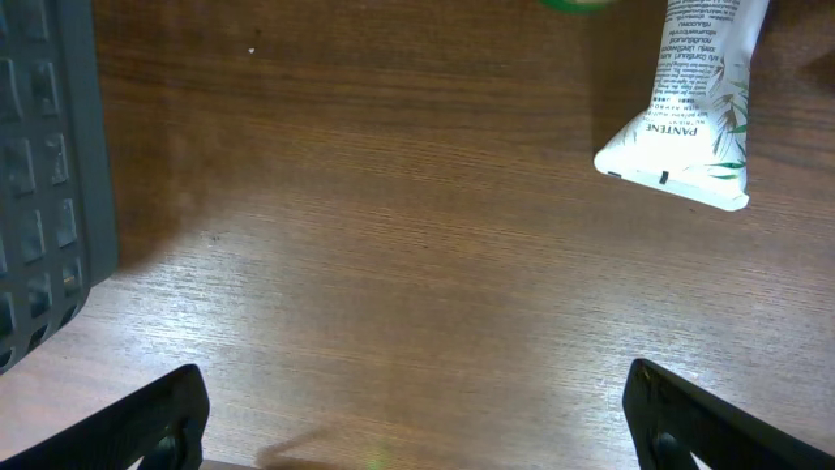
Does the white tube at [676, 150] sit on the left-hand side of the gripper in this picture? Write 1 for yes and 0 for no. 0
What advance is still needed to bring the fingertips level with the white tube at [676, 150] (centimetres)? 13.1 centimetres forward.
